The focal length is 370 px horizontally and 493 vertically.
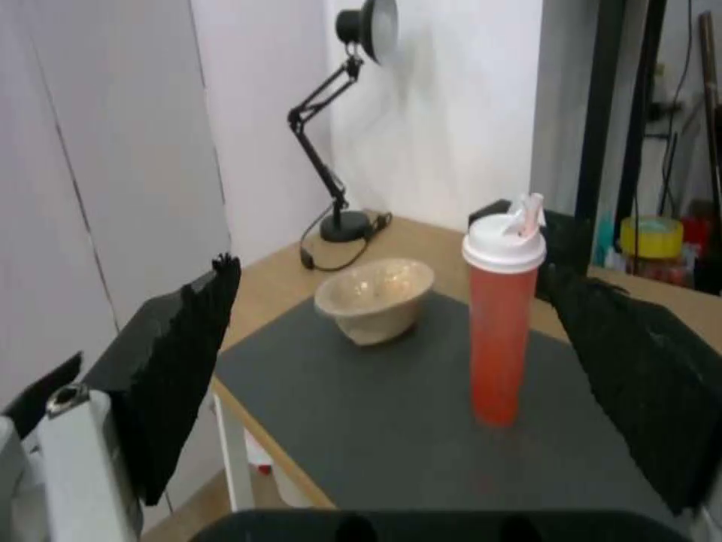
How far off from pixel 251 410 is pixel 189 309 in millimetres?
490

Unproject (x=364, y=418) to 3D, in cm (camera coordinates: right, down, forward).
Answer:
(0.5, 15.3, 50.3)

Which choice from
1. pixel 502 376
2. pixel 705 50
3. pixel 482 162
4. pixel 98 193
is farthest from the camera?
pixel 705 50

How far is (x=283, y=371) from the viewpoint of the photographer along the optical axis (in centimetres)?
60.1

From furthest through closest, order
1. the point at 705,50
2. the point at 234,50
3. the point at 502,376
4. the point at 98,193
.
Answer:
the point at 705,50 > the point at 234,50 > the point at 98,193 > the point at 502,376

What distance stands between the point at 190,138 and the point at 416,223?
0.753 meters

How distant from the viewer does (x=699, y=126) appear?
2.146 m

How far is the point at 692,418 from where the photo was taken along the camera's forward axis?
0.241ft

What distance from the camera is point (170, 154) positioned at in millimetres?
1146

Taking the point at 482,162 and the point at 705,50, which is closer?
the point at 482,162

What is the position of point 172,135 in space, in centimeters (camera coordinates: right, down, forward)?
(-59.0, -31.8, 113.8)

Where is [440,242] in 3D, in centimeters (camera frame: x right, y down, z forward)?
(20.4, -5.4, 94.3)

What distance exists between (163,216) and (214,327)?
4.000ft

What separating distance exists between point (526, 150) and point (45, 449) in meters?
0.904

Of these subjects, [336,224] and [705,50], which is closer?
[336,224]

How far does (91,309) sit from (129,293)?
103mm

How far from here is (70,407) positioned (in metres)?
0.067

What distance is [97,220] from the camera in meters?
1.042

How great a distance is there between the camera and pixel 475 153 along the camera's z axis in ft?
3.000

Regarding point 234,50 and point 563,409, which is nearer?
point 563,409

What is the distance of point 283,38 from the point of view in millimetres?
1178

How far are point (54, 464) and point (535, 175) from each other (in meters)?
0.938

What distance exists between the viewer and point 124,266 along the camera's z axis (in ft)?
3.645
